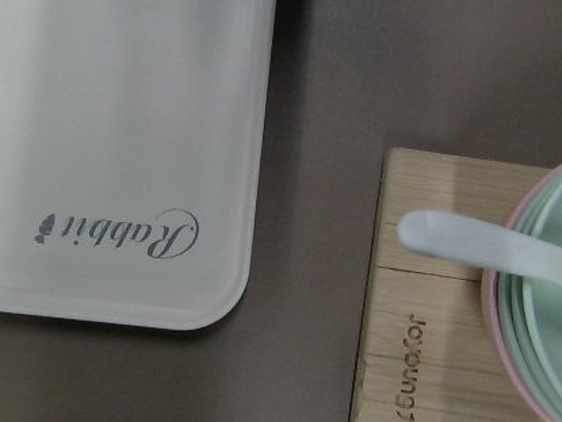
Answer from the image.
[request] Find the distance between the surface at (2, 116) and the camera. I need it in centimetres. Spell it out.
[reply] thirty-three centimetres
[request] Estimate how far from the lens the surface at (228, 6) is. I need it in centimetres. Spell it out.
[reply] thirty-four centimetres
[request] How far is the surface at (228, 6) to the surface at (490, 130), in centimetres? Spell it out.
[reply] sixteen centimetres
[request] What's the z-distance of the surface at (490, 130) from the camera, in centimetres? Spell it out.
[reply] thirty-four centimetres
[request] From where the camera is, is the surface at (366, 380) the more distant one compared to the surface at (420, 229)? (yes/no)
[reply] yes
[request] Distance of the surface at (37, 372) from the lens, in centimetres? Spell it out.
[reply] thirty-two centimetres
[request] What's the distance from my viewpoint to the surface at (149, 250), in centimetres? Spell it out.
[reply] thirty-three centimetres
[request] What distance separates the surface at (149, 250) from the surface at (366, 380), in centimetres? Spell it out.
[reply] thirteen centimetres
